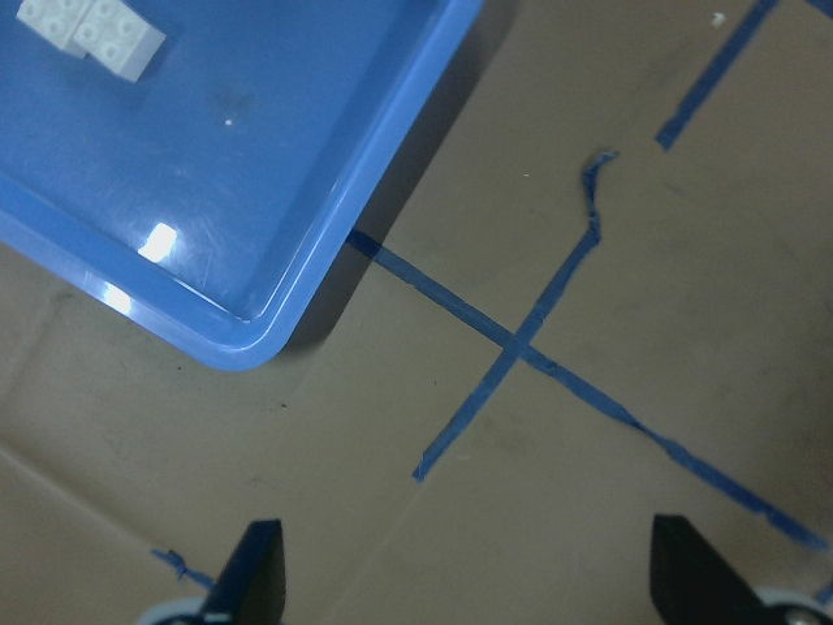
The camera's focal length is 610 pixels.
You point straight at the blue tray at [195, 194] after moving fourteen centimetres to the left and ten centimetres up.
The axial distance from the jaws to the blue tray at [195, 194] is twenty centimetres.
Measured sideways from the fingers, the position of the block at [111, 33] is eighteen centimetres to the left.
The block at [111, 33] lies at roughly thirty-two centimetres from the camera.
